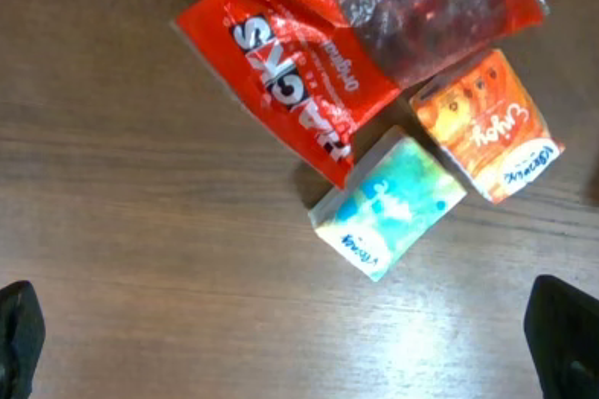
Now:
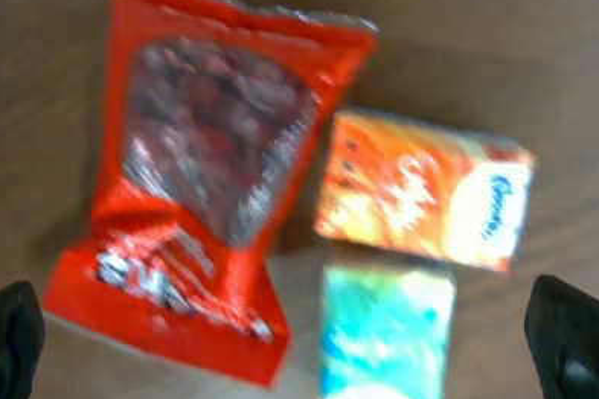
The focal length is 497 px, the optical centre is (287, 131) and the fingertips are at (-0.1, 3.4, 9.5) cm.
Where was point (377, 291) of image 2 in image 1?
[426, 172]
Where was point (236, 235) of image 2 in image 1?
[406, 78]
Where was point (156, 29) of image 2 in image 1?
out of view
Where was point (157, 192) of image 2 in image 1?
[340, 4]
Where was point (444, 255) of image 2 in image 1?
[473, 175]
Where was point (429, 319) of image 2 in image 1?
[437, 206]
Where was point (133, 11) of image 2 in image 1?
out of view
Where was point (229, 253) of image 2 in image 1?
[391, 87]
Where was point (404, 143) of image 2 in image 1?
[520, 95]
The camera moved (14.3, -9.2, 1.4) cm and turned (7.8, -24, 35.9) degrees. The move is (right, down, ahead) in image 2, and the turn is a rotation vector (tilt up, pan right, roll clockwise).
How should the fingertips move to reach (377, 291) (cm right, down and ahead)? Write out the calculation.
Match in image 1: (426, 172)
Lens distortion: small
With the camera's turn undone = (426, 172) rotated by (-7.8, 24, -35.9) degrees = (706, 67)
Disparity in x = 706 - 377 = 329 px
Pixels from centre = 706 - 287 = 419 px
Depth = (focal length * move right - pixels from centre * move ahead) / disparity = (497 * 14.3 - 419 * 1.4) / 329 = (7107.1 - 586.6) / 329 = 6520.5 / 329 = 19.8 cm
Right of the camera = (x - centre x) * depth / focal length = (377 - 287) * 19.8 / 497 = 3.6 cm
Down from the camera = (y - centre y) * depth / focal length = (291 - 131) * 19.8 / 497 = 6.4 cm
Offset = (right, down, depth) - fingertips = (3.6, 6.4, 19.8) - (-0.1, 3.4, 9.5) = (3.7, 3.0, 10.3) cm
Would closing now pinch that exact spot? no
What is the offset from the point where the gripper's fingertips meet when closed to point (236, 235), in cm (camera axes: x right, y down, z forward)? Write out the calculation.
Match in image 1: (406, 78)
Lens distortion: small
With the camera's turn undone = (406, 78) rotated by (-7.8, 24, -35.9) degrees = (600, -3)
Disparity in x = 600 - 236 = 364 px
Pixels from centre = 600 - 287 = 313 px
Depth = (focal length * move right - pixels from centre * move ahead) / disparity = (497 * 14.3 - 313 * 1.4) / 364 = (7107.1 - 438.2) / 364 = 6668.9 / 364 = 18.3 cm
Right of the camera = (x - centre x) * depth / focal length = (236 - 287) * 18.3 / 497 = -1.9 cm
Down from the camera = (y - centre y) * depth / focal length = (235 - 131) * 18.3 / 497 = 3.8 cm
Offset = (right, down, depth) - fingertips = (-1.9, 3.8, 18.3) - (-0.1, 3.4, 9.5) = (-1.8, 0.4, 8.8) cm
Would closing now pinch that exact spot? no
